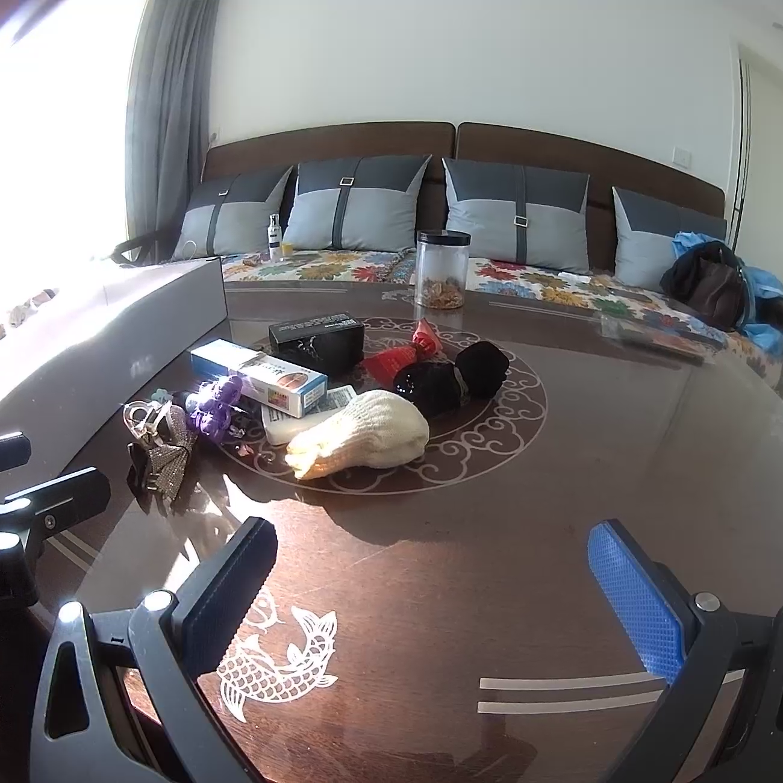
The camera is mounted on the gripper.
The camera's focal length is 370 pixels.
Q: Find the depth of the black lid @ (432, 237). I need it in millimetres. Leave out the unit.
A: 517
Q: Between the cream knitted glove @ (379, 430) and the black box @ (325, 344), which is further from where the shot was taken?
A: black box
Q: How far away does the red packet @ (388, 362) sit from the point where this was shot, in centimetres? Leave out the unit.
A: 35.8
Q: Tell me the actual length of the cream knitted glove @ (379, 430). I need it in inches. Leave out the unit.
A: 3.9
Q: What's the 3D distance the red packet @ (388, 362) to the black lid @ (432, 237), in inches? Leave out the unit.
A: 10.7
